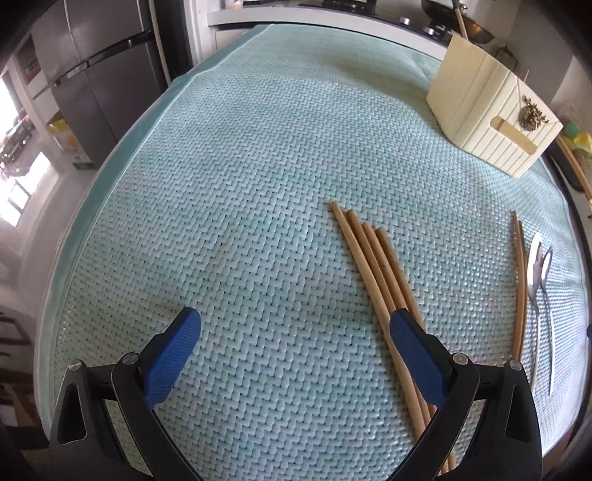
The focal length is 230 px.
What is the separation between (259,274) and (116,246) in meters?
0.111

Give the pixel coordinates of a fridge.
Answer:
(96,85)

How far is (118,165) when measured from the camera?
0.163 metres

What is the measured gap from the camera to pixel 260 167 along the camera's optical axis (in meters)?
0.164

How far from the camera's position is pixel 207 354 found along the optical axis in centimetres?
10.9

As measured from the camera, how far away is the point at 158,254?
0.429 ft

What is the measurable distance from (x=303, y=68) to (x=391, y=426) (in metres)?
0.392

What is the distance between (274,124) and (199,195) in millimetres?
97

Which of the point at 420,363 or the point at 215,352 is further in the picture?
the point at 215,352

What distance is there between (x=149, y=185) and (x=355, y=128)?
191 millimetres

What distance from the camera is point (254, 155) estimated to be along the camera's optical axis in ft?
0.553

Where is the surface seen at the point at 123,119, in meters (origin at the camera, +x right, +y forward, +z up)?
(-0.754, 0.677, 0.552)

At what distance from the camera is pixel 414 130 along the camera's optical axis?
205 millimetres

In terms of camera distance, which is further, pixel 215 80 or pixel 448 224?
pixel 215 80

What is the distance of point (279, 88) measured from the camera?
21.2 cm

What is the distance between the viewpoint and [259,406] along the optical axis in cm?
9.8

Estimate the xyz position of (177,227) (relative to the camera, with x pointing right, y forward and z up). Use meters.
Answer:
(-0.079, 0.140, 0.012)
